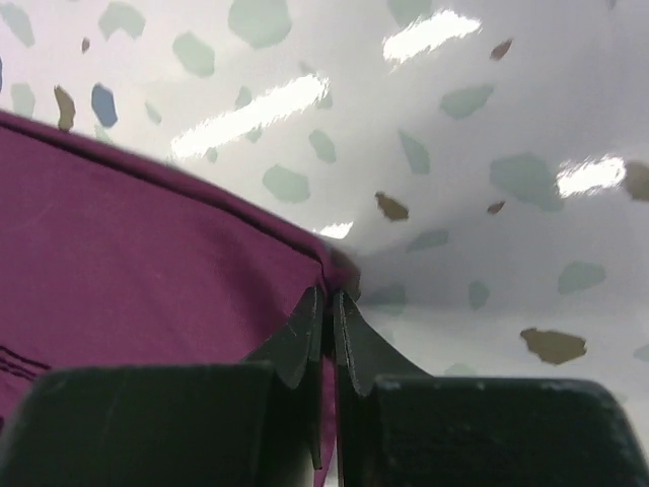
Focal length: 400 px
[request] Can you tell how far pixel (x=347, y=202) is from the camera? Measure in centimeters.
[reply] Pixel (x=347, y=202) sits about 13.4 centimeters away.
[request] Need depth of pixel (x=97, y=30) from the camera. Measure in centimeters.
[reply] Estimated at 13.5 centimeters.
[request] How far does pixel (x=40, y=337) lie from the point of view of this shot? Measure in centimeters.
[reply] Estimated at 22.9 centimeters.
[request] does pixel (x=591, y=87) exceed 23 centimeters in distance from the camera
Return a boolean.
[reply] False
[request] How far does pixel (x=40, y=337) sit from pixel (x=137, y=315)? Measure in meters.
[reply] Around 0.086 meters, point to point.
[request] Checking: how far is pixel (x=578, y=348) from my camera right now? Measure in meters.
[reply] About 0.131 meters.
